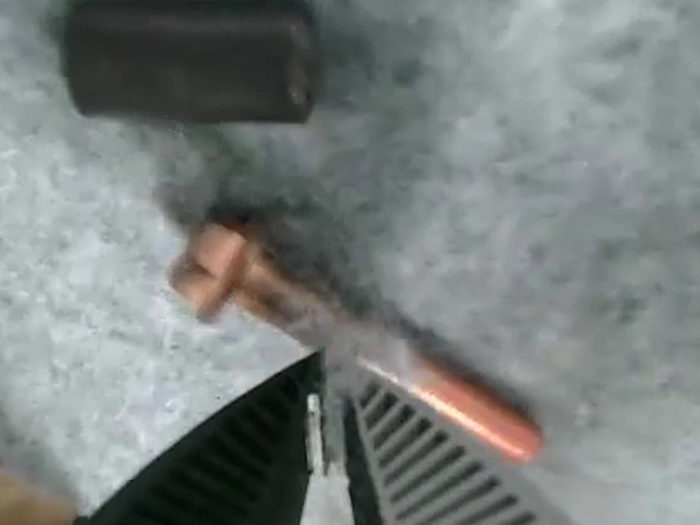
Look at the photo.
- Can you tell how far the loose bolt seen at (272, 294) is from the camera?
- Roughly 13.7 cm.
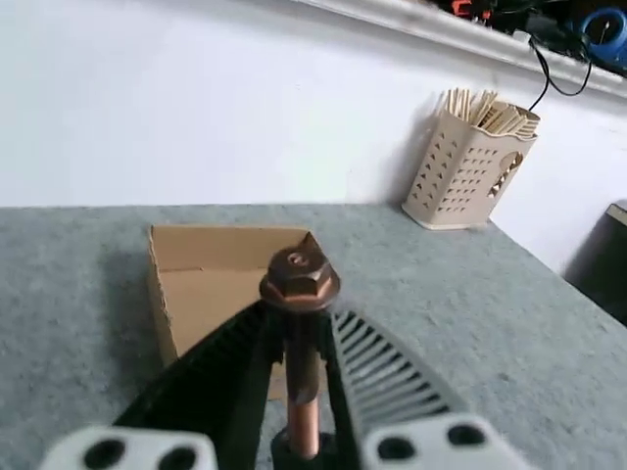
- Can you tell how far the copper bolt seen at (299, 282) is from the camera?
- Roughly 11.4 cm.
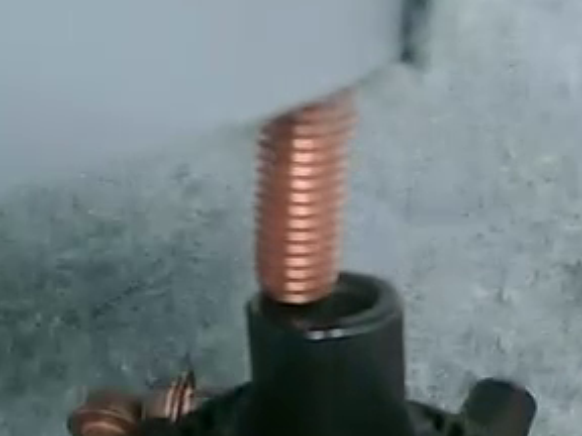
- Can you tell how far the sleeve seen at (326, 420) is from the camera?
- Roughly 10.2 cm.
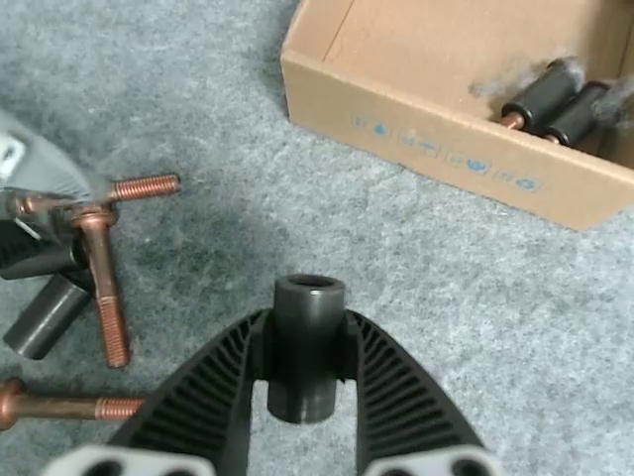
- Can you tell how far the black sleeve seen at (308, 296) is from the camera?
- Roughly 11.3 cm.
